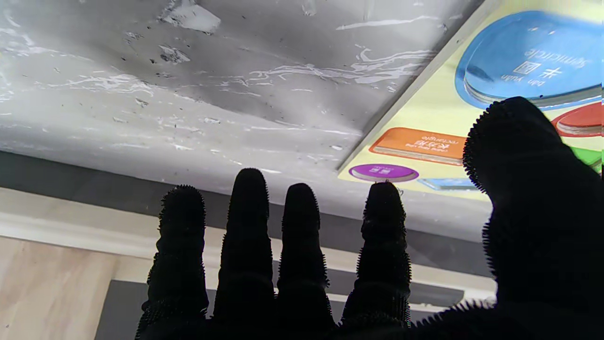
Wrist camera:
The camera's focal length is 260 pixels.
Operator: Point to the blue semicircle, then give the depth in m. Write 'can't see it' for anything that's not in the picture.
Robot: (528, 61), 0.08 m
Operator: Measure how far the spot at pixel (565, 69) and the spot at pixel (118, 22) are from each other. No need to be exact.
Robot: 0.14 m
